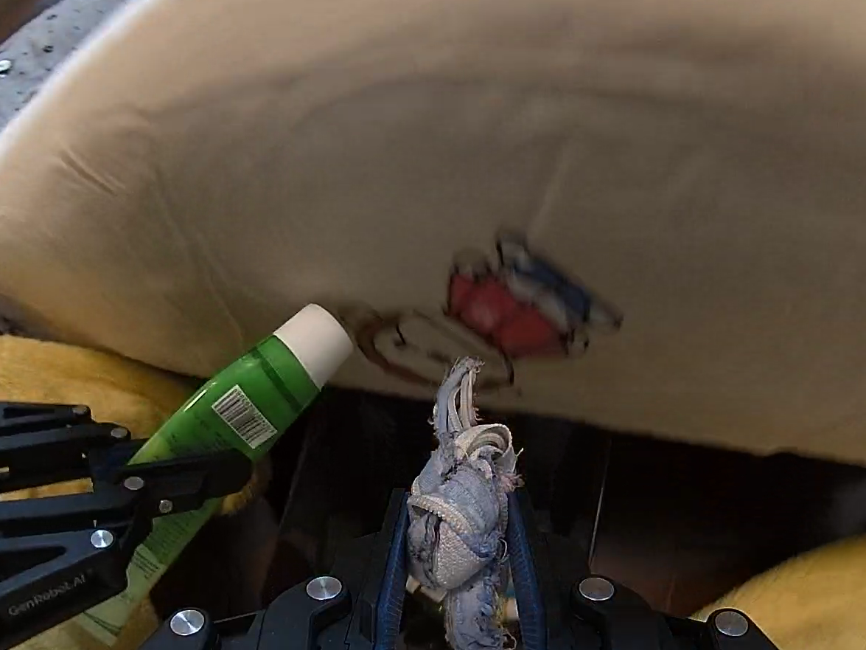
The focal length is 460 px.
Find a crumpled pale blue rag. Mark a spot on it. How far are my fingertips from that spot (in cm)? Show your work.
Where the fingertips would meet: at (457, 518), depth ~ 12.9 cm
Crumpled pale blue rag: at (460, 536), depth ~ 9.9 cm
Forward = object depth - fingertip depth = 9.9 - 12.9 = -3.0 cm
Right of the fingertips ~ 0.0 cm
Down from the fingertips ~ -0.4 cm
Distance = sqrt(forward**2 + right**2 + down**2) = sqrt((-3.0)**2 + 0.0**2 + (-0.4)**2) = 3.0 cm
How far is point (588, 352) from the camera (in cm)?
15.9
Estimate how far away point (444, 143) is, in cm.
9.7
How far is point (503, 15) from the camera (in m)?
0.069
